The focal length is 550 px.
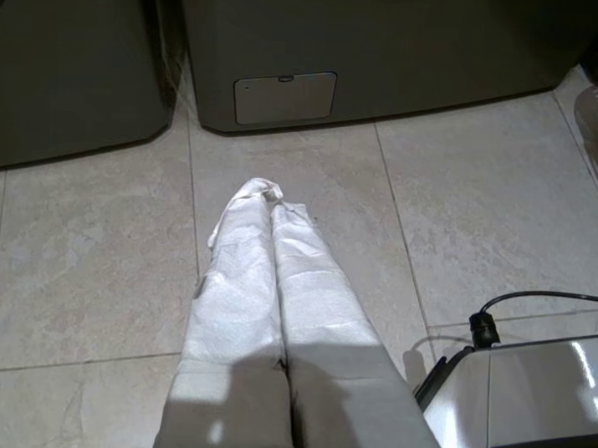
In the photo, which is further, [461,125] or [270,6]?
[461,125]

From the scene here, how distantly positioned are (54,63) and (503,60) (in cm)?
72.0

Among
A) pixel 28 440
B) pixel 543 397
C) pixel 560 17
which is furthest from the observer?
pixel 560 17

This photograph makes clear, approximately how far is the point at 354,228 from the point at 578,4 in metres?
0.47

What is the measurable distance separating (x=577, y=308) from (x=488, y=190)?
0.764ft

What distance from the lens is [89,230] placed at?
903 millimetres

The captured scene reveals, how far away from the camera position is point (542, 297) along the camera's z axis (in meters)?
0.90

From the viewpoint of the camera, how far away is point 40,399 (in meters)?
0.77

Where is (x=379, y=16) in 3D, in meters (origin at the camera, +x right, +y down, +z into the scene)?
(0.112, -0.299, 0.817)

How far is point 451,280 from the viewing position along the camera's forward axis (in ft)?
2.98

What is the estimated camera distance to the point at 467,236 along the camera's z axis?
945mm

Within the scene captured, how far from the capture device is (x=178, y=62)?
41.28 inches

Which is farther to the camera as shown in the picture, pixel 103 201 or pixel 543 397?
pixel 103 201

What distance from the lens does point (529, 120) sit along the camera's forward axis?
106.3 cm

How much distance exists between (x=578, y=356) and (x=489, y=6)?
0.52 m

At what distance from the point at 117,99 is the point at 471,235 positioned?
623mm

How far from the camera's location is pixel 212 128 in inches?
38.99

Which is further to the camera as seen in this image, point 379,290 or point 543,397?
point 379,290

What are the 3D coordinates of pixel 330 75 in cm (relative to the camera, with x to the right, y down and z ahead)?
(4.8, -23.9, 90.3)

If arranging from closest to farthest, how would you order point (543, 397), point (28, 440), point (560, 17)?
point (543, 397) → point (28, 440) → point (560, 17)

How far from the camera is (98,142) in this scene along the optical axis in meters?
0.94

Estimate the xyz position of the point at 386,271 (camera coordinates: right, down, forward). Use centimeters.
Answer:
(13.8, 7.7, 90.7)

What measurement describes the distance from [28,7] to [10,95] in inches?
6.83
